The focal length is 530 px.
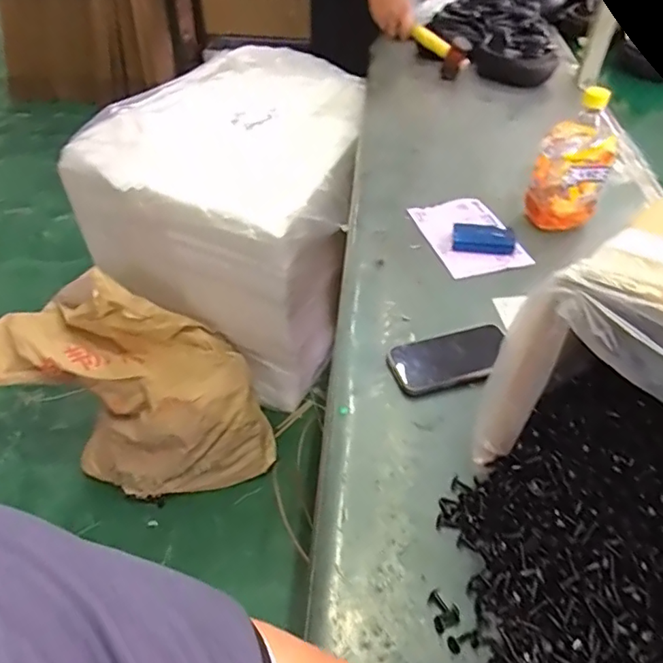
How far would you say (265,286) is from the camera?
121.8 centimetres

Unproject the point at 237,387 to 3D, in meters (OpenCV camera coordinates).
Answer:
(-0.231, 0.138, 1.317)

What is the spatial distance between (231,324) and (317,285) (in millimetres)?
266

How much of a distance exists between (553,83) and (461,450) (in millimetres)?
1096

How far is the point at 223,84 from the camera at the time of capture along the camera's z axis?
54.68 inches

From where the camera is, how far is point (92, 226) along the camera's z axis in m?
1.270

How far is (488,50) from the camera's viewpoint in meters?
1.299

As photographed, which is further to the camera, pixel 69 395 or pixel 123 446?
pixel 69 395

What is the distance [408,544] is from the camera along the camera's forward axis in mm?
495

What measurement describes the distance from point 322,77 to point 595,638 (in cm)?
145.1

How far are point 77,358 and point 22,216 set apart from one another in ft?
4.812

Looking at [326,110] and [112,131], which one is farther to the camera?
[326,110]

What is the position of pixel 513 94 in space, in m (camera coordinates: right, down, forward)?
(0.429, -0.559, 1.260)

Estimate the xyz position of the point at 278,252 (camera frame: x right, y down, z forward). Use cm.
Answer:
(-11.0, -16.5, 111.3)

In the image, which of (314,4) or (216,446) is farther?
(314,4)

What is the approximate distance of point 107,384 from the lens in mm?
1185

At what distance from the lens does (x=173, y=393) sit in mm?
1202

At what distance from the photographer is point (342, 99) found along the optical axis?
139.7 centimetres

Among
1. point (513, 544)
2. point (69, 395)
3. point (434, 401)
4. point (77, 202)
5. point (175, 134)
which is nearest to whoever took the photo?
point (513, 544)

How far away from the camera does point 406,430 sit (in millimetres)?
581

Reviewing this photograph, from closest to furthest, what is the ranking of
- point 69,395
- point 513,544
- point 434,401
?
point 513,544 < point 434,401 < point 69,395

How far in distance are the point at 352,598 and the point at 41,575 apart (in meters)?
0.355

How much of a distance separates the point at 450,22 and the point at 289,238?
80.2 centimetres
